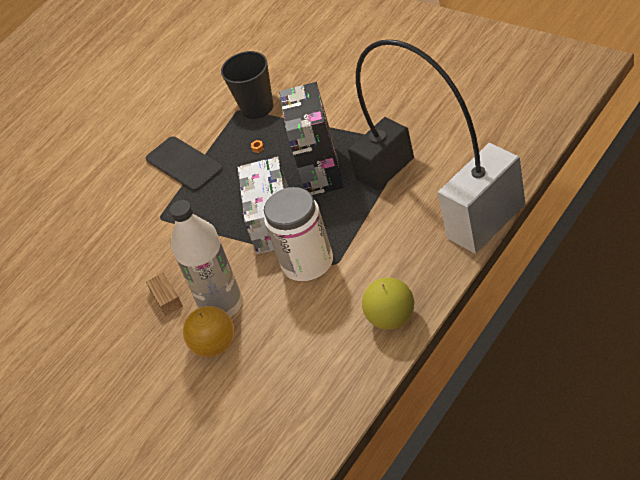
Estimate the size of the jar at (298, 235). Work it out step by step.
True size ≈ 14.5 cm
Edges: (283, 189), (312, 278)
Size in the image = √((312 − 283)² + (278 − 189)²) = 94 px
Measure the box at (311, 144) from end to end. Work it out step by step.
True size ≈ 17.6 cm
Edges: (296, 87), (325, 192)
Size in the image = √((325 − 296)² + (192 − 87)²) = 109 px
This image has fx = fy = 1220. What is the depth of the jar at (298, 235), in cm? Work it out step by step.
Depth = focal length × true size / size in the image = 1220 × 14.5 / 94 = 188.2 cm
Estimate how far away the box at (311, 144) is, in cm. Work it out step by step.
Depth = focal length × true size / size in the image = 1220 × 17.6 / 109 = 197.0 cm
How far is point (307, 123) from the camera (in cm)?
187.0
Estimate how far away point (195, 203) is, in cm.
202.2
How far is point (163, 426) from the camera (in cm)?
173.3
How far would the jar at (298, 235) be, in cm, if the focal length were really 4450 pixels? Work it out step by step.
Depth = focal length × true size / size in the image = 4450 × 14.5 / 94 = 686.4 cm
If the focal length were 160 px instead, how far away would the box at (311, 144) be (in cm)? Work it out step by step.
Depth = focal length × true size / size in the image = 160 × 17.6 / 109 = 25.8 cm
